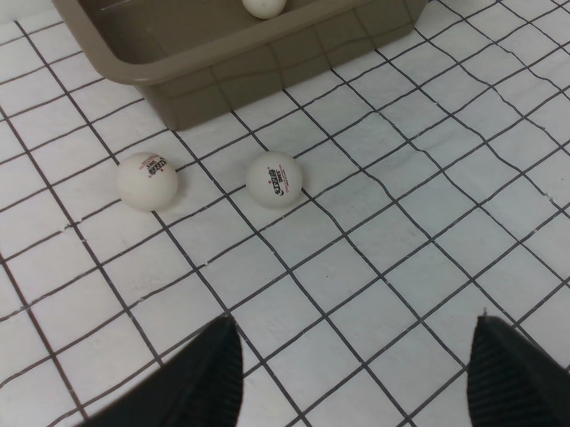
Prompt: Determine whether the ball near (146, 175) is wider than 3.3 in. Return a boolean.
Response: false

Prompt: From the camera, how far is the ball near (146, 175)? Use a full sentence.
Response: The camera sees the ball near (146, 175) at a depth of 35.2 cm.

